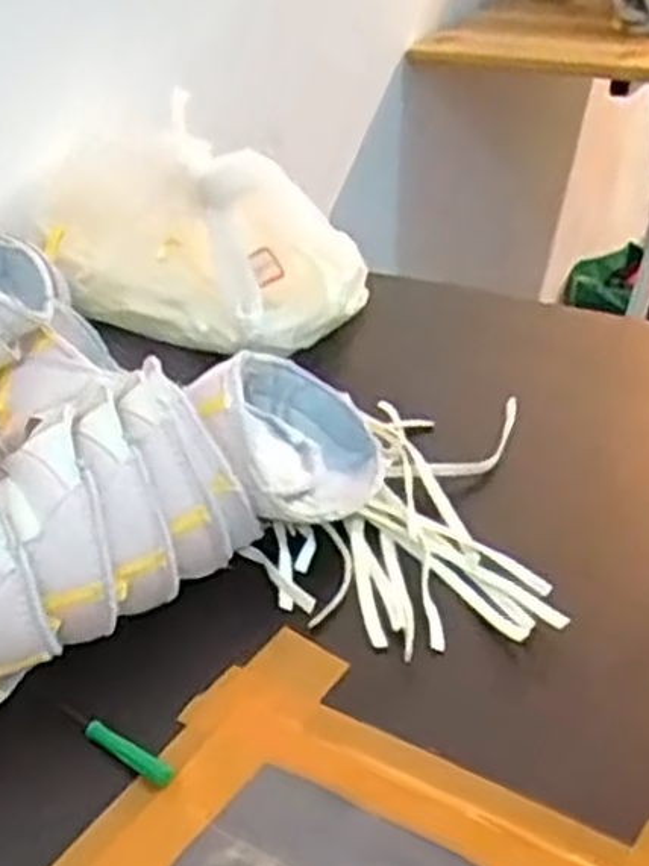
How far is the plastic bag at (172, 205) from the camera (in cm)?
80.2
